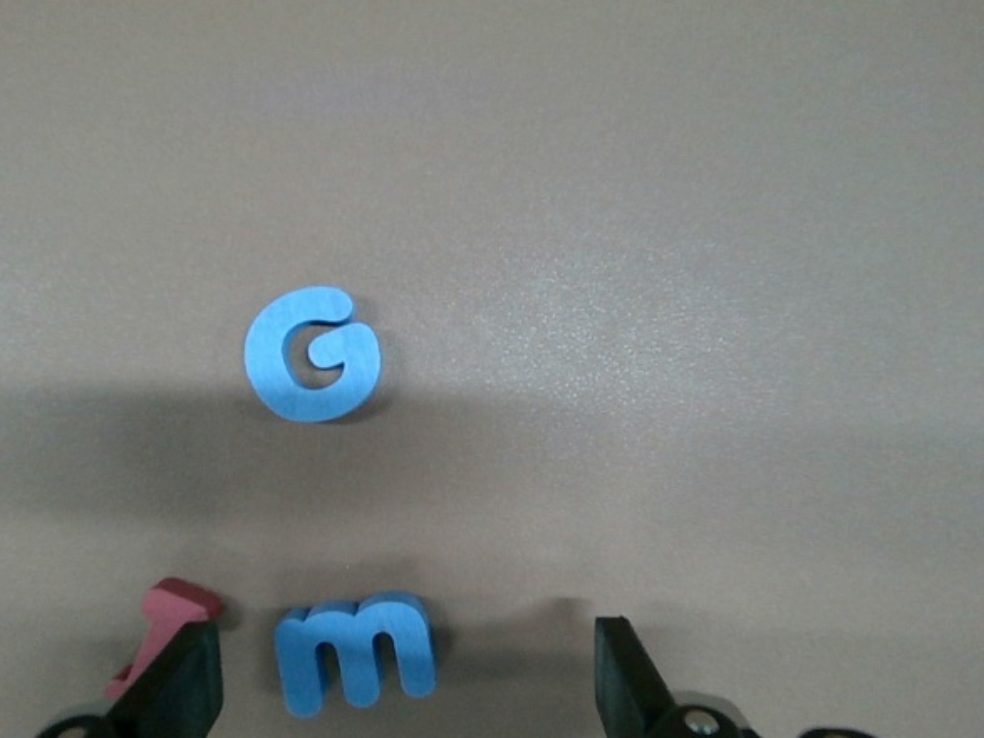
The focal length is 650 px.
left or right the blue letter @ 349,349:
left
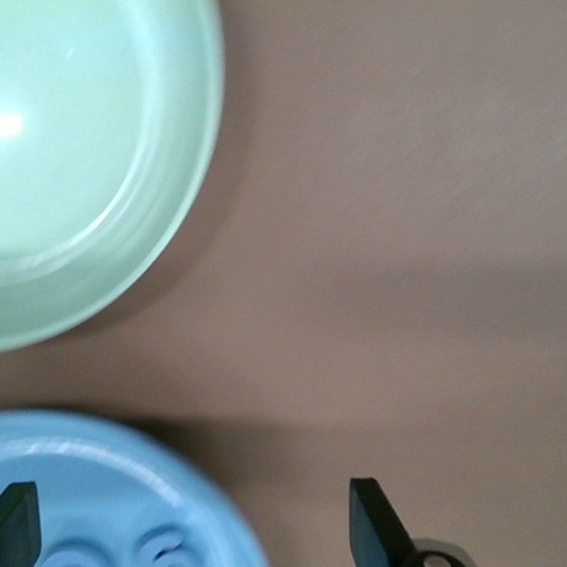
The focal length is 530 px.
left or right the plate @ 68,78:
left
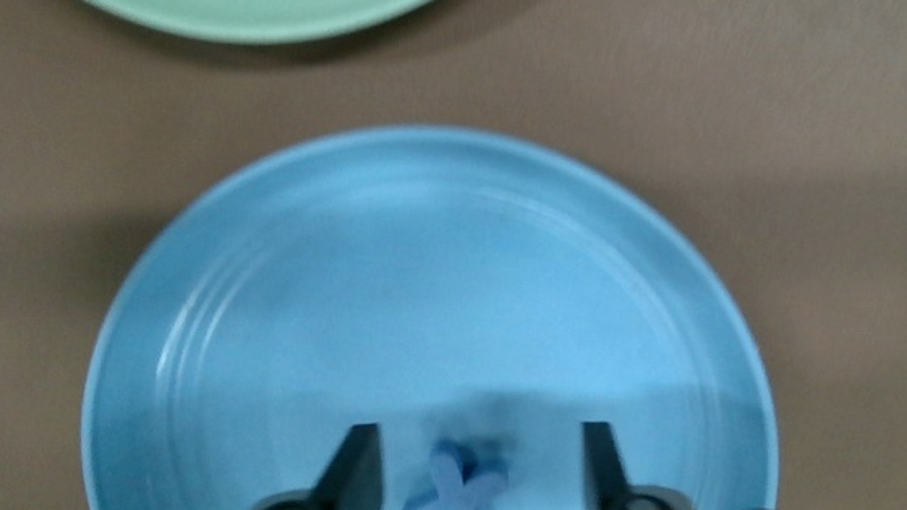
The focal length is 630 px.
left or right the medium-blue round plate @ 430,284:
left
